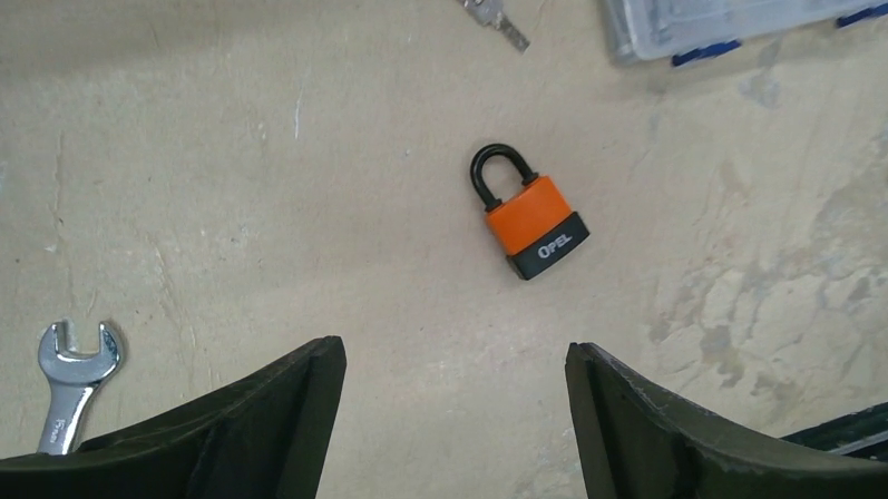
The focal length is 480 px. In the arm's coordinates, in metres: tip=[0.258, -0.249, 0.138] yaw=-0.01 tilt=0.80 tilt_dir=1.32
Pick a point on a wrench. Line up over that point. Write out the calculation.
Wrench: at (77, 372)
Going straight down, the gripper lands at: (410, 299)
Offset right in the picture ~ -0.161 m
Offset up in the picture ~ -0.031 m
Picture right, in the arm's axes = (cos(yaw), sin(yaw)) = (cos(-0.01), sin(-0.01)) = (1.000, -0.010)
Picture up, in the arm's axes = (-sin(yaw), cos(yaw)) = (0.010, 1.000)
Move = offset right * picture right + offset up * picture up = -0.161 * (1.000, -0.010) + (-0.031) * (0.010, 1.000) = (-0.161, -0.029) m
Target = tip + move = (0.258, -0.249) + (-0.161, -0.029) = (0.097, -0.278) m
Distance to move = sqrt((-0.161)**2 + (-0.029)**2) = 0.164 m
Lined up before moving (within 0.02 m)? 0.164 >= 0.02, so no
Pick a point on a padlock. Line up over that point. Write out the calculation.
Padlock: at (536, 225)
Going straight down, the gripper lands at: (410, 299)
Offset right in the picture ~ 0.064 m
Offset up in the picture ~ 0.041 m
Picture right, in the arm's axes = (cos(yaw), sin(yaw)) = (cos(-0.01), sin(-0.01)) = (1.000, -0.010)
Picture up, in the arm's axes = (-sin(yaw), cos(yaw)) = (0.010, 1.000)
Move = offset right * picture right + offset up * picture up = 0.064 * (1.000, -0.010) + 0.041 * (0.010, 1.000) = (0.064, 0.040) m
Target = tip + move = (0.258, -0.249) + (0.064, 0.040) = (0.322, -0.209) m
Distance to move = sqrt(0.064**2 + 0.040**2) = 0.075 m
Lined up before moving (within 0.02 m)? 0.075 >= 0.02, so no
